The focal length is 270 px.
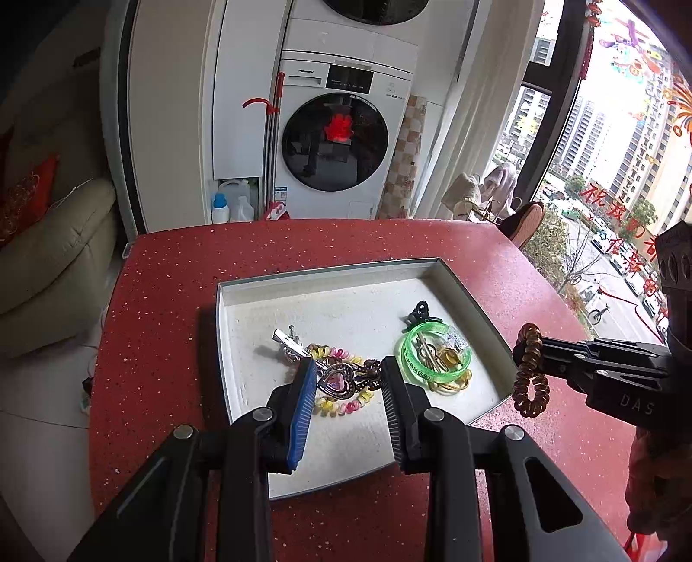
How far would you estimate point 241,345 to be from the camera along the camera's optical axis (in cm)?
25.0

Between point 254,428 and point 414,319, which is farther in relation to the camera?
point 414,319

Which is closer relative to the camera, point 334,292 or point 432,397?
point 432,397

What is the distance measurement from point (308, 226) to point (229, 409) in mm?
320

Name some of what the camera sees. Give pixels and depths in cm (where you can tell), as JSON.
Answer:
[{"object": "heart clip", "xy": [335, 383], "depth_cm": 12.0}, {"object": "tie", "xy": [530, 376]}]

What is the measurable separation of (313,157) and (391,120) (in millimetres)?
410

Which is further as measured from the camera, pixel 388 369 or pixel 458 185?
pixel 458 185

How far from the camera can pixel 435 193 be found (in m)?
1.259

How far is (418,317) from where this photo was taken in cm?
30.3

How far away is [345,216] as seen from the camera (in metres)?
1.394

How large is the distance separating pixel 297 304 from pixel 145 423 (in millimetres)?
213

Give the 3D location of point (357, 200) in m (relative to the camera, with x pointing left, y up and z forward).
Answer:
(-0.048, 0.503, 1.346)

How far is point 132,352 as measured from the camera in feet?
0.700

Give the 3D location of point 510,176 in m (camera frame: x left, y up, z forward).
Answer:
(-0.604, 0.445, 0.792)

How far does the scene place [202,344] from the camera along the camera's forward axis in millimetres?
244

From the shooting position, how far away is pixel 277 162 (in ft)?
3.445

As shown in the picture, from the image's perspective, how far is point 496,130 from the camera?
863 millimetres

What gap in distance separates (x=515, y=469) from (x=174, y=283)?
1.196ft
